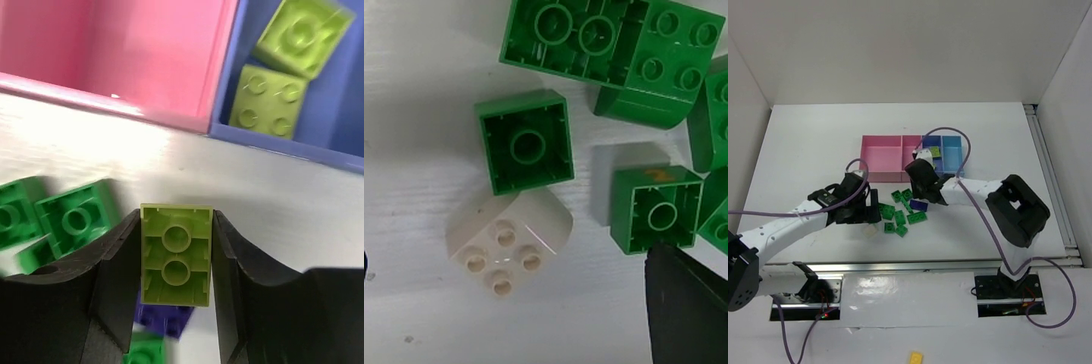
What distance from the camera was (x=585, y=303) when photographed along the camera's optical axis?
0.768 feet

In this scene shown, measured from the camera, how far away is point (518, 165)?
0.180 metres

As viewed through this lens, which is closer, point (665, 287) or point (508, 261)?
point (665, 287)

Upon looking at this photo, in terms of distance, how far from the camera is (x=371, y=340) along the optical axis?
21.2cm

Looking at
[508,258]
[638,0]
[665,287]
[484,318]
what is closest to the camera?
[665,287]

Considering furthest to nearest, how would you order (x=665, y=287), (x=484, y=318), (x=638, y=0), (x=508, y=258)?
(x=484, y=318), (x=508, y=258), (x=638, y=0), (x=665, y=287)

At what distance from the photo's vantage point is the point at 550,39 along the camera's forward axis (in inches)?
6.46

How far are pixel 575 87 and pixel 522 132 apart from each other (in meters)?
0.036

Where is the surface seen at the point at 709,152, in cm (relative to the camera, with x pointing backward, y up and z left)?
(-20.3, 1.2, -6.7)

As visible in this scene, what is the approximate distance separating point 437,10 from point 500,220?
0.265 feet

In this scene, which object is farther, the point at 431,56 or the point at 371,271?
the point at 371,271

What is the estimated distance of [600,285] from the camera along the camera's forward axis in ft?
0.762

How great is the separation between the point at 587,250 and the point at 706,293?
0.411 ft

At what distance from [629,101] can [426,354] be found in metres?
0.150

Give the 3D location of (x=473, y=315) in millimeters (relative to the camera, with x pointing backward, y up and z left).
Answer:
(-220, -63, 34)

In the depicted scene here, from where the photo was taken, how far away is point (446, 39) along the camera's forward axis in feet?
0.571

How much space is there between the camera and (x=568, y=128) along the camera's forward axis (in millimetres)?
174

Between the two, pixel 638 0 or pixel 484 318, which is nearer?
pixel 638 0

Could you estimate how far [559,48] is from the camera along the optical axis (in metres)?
0.168

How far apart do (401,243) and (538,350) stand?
9.2cm

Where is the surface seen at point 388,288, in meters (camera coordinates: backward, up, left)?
(-0.204, -0.047, 0.070)

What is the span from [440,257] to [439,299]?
22 millimetres

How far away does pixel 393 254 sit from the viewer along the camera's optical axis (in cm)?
19.9
